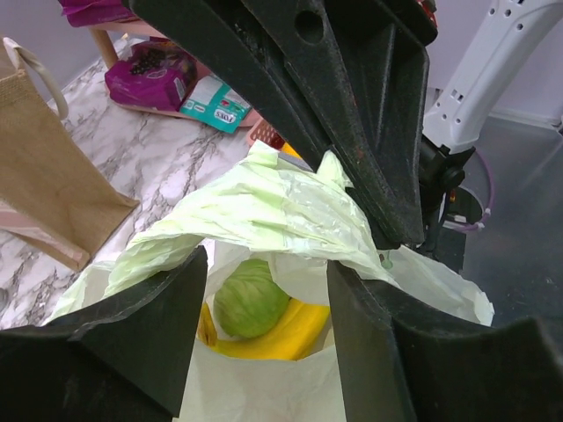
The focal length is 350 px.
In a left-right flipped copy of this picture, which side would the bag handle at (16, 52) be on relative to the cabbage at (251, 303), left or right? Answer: right
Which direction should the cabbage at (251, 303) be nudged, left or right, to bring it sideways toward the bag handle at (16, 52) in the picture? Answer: left
